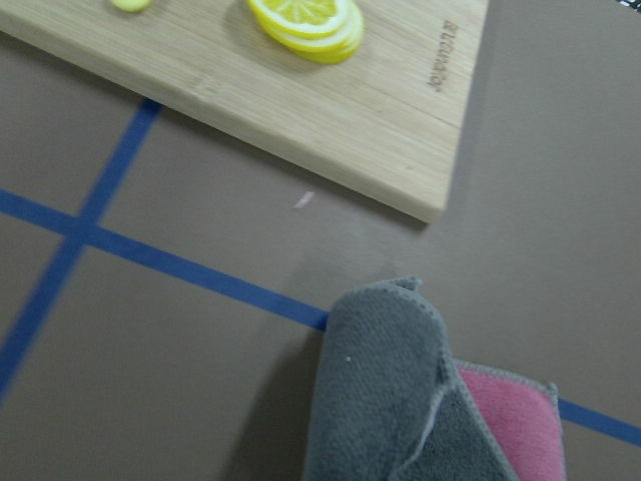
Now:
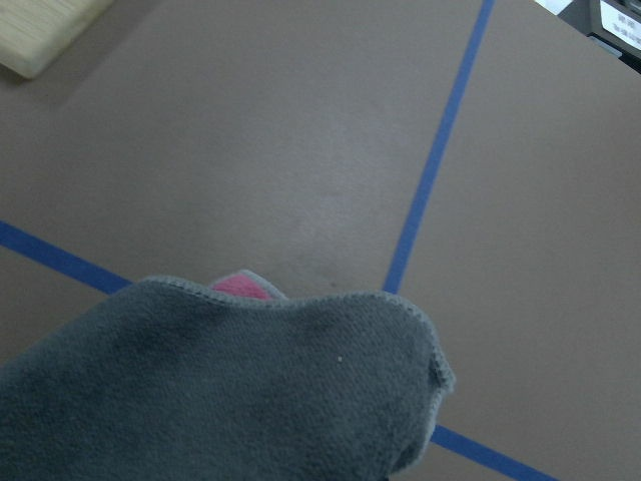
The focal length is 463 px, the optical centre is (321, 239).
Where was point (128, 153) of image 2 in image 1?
[523, 281]
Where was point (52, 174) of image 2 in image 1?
[483, 313]
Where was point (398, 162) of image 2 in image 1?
out of view
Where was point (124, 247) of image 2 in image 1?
[555, 371]
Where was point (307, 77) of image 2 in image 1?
[611, 178]
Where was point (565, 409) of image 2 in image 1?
out of view
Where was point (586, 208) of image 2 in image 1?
out of view
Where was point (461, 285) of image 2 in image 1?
out of view
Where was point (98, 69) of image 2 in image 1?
[474, 205]
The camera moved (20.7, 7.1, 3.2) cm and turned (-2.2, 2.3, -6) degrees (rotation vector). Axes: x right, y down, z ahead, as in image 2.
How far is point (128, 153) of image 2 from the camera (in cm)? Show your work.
In image 1: (523, 281)
Lens distortion: small
With the camera's turn undone = (523, 281) rotated by (2.2, -2.3, 6) degrees = (496, 282)
Shift in x = 496 - 128 = 368 px
Pixels from centre = 496 - 321 = 175 px
Depth = (focal length × move right - pixels from centre × move ahead) / shift = (463 × 20.7 - 175 × 3.2) / 368 = (9584.1 - 560) / 368 = 9024.1 / 368 = 24.5 cm
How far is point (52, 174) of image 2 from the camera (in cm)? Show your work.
In image 1: (483, 313)
Lens distortion: small
With the camera's turn undone = (483, 313) rotated by (2.2, -2.3, 6) degrees = (454, 309)
Shift in x = 454 - 52 = 402 px
Pixels from centre = 454 - 321 = 133 px
Depth = (focal length × move right - pixels from centre × move ahead) / shift = (463 × 20.7 - 133 × 3.2) / 402 = (9584.1 - 425.6) / 402 = 9158.5 / 402 = 22.8 cm
